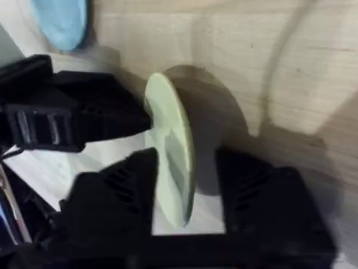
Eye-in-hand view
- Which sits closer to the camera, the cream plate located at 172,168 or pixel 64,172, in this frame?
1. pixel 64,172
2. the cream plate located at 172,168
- 2
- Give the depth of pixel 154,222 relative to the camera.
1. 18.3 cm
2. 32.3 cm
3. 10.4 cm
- 2
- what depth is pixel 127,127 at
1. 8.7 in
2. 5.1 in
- 1
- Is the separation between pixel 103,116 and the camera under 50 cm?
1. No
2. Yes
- 2
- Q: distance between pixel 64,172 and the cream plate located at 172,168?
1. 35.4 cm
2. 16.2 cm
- 1
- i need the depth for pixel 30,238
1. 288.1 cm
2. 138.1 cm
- 2
